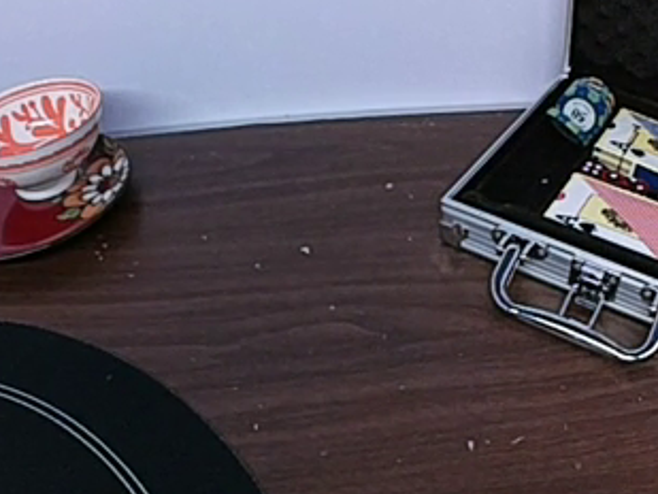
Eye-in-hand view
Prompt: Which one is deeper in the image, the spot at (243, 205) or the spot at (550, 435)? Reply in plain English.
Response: Given the spot at (550, 435) and the spot at (243, 205), the farther one from the lens is the spot at (243, 205).

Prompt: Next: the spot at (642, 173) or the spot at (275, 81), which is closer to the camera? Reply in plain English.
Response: Of the spot at (642, 173) and the spot at (275, 81), nearest the camera position is the spot at (642, 173).

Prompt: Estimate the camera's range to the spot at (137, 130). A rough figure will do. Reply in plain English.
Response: The spot at (137, 130) is at a depth of 61 cm.

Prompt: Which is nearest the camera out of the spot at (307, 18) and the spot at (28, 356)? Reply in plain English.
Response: For the spot at (307, 18) versus the spot at (28, 356), closer to the camera is the spot at (28, 356).

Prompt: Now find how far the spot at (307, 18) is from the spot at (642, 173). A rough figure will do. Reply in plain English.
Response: The spot at (307, 18) lies at a distance from the spot at (642, 173) of about 28 cm.

